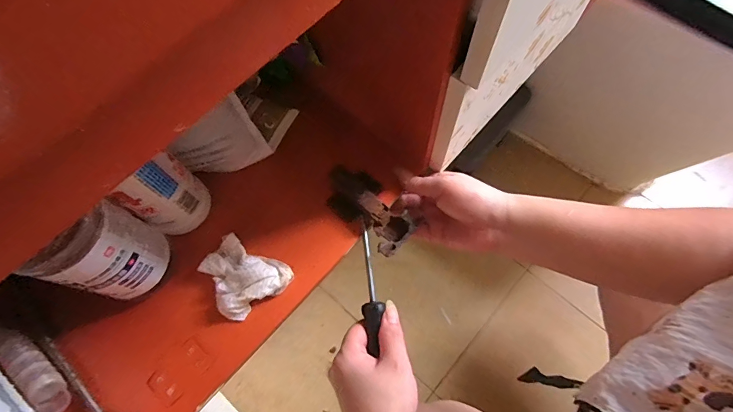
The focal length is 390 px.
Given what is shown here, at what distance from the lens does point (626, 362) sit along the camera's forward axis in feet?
0.842

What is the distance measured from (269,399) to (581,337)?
610 millimetres

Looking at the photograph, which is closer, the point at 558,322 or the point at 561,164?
the point at 558,322

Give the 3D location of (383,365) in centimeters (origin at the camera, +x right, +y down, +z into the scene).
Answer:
(1.4, 13.4, 33.1)

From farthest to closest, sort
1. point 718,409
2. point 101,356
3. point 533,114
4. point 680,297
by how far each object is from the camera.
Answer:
point 533,114
point 101,356
point 680,297
point 718,409

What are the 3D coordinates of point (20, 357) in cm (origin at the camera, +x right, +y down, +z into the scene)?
(-29.5, 12.9, 33.6)

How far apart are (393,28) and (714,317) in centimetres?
35.9

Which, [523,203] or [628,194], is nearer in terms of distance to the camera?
[523,203]

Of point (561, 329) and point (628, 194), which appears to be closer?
point (561, 329)

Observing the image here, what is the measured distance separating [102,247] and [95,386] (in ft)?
0.499

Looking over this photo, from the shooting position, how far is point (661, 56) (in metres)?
0.573

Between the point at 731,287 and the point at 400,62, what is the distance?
339mm

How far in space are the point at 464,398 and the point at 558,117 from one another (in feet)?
1.930

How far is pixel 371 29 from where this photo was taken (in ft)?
1.373

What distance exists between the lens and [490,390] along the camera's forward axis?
2.391 feet

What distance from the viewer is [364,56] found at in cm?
43.6

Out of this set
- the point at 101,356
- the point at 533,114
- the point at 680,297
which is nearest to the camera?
the point at 680,297

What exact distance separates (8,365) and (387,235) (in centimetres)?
34.1

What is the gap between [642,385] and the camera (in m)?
0.236

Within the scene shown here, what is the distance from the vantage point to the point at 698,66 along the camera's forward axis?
551 millimetres

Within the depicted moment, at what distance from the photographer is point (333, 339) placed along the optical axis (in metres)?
0.794

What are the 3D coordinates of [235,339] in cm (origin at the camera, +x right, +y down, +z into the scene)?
(-12.2, 12.5, 36.8)

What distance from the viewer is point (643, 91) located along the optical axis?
648mm
